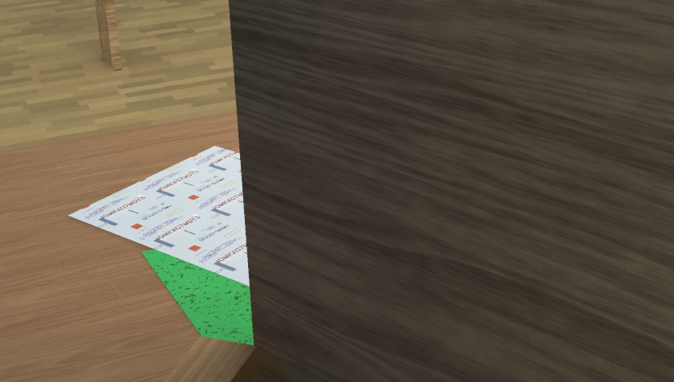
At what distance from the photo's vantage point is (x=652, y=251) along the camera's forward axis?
0.52 meters

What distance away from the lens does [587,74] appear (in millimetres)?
508

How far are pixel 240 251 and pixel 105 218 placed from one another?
0.514 ft

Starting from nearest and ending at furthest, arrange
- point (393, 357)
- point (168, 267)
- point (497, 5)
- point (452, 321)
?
point (497, 5), point (452, 321), point (393, 357), point (168, 267)

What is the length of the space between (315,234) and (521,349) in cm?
16.2

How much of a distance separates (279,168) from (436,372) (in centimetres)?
16.4

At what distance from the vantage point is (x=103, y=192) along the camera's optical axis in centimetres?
110.7

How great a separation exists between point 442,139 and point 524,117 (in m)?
0.06

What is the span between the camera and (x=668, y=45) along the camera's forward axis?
1.557ft

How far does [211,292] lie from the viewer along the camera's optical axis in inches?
36.17

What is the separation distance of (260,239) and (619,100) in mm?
308

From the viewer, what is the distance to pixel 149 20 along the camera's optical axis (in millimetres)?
4288

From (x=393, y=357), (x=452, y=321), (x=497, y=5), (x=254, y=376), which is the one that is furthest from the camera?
(x=254, y=376)

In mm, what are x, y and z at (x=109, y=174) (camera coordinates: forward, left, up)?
(1148, 243, 17)

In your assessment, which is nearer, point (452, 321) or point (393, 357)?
point (452, 321)

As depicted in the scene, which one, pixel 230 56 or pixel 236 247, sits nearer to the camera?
pixel 236 247

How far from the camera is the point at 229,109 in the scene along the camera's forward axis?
336.7 cm

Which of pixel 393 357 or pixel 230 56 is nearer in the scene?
pixel 393 357

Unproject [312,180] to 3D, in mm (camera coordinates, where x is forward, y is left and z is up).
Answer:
(676, 15, 7)

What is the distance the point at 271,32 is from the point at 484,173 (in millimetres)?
169

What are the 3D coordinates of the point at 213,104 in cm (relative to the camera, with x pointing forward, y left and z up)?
(341.0, 39.2, 27.3)

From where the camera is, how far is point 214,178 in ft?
3.71

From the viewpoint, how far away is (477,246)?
596 millimetres
